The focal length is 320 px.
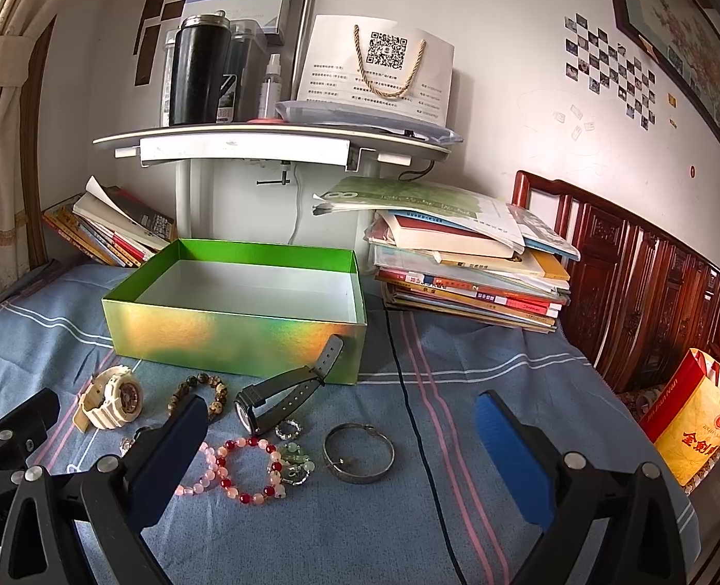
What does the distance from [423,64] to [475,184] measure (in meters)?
0.287

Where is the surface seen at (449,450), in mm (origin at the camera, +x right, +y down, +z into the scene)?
(79, 135, 244)

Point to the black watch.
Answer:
(278, 397)

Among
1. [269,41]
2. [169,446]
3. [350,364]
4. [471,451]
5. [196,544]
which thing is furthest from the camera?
[269,41]

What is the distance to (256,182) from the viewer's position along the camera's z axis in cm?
57.3

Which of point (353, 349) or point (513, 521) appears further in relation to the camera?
point (353, 349)

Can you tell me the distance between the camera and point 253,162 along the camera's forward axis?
556 mm

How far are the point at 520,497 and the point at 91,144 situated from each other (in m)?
0.863

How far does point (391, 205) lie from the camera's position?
1.147ft

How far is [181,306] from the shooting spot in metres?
0.383

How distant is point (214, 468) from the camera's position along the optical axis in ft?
0.632

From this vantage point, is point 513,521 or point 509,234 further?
point 509,234

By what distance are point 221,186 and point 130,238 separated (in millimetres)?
212

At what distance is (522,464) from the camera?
0.233 ft

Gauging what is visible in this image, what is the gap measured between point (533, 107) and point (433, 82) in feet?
0.974

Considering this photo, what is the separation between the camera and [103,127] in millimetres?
461

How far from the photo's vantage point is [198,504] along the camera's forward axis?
165 millimetres

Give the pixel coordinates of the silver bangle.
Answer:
[359,453]

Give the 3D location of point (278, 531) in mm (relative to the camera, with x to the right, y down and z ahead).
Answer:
(-52, 158, 162)
